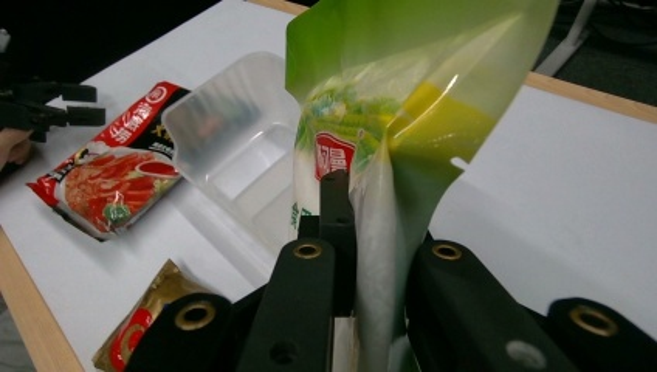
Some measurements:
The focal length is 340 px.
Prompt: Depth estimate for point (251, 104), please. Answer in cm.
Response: roughly 38.4 cm

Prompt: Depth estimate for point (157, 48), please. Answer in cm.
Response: roughly 57.3 cm

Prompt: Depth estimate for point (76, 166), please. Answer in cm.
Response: roughly 37.1 cm

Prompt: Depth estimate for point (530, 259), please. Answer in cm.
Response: roughly 27.2 cm

